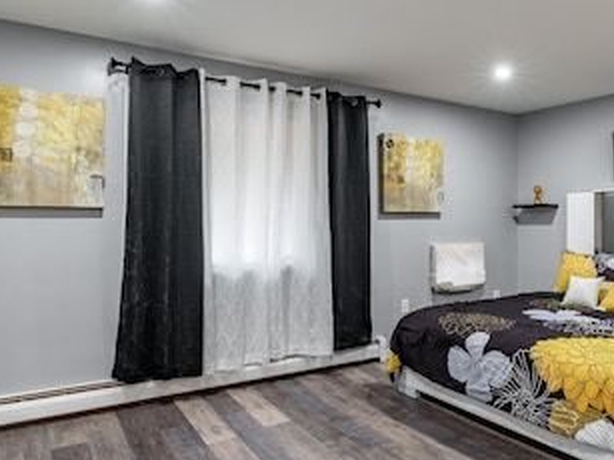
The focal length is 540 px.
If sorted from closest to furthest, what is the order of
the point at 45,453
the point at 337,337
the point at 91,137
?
1. the point at 45,453
2. the point at 91,137
3. the point at 337,337

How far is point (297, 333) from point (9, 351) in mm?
1792

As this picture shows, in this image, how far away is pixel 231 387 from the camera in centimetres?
403

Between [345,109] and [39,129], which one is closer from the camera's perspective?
[39,129]

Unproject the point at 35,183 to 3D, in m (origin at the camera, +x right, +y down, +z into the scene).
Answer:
(-1.55, -0.28, 3.53)

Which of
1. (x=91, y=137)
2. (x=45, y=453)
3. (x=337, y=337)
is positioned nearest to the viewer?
(x=45, y=453)

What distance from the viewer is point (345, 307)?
437 cm

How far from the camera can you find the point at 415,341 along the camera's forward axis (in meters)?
3.42

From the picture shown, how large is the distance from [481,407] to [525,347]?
52 centimetres

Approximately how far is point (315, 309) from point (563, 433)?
223cm

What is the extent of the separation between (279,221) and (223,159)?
2.00 feet

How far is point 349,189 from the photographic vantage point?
14.5ft

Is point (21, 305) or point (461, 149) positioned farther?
point (461, 149)

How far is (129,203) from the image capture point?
3.71 m

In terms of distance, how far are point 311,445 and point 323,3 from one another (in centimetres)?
239

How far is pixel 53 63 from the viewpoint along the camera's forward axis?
11.9 feet

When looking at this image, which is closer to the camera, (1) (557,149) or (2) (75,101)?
(2) (75,101)

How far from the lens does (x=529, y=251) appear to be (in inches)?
208

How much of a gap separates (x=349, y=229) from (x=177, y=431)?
1943 millimetres

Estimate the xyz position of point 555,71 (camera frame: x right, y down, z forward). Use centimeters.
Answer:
(192, -123, 386)

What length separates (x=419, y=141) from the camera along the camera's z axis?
481 centimetres

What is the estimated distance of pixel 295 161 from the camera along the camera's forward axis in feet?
13.9

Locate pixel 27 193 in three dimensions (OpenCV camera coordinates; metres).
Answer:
(-1.58, -0.22, 3.51)
